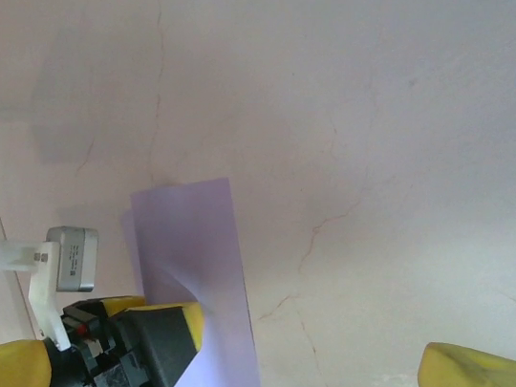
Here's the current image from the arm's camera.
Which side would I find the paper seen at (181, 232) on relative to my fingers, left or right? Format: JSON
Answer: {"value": "left"}
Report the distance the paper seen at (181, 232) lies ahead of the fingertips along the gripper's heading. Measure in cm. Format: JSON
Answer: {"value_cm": 20.3}
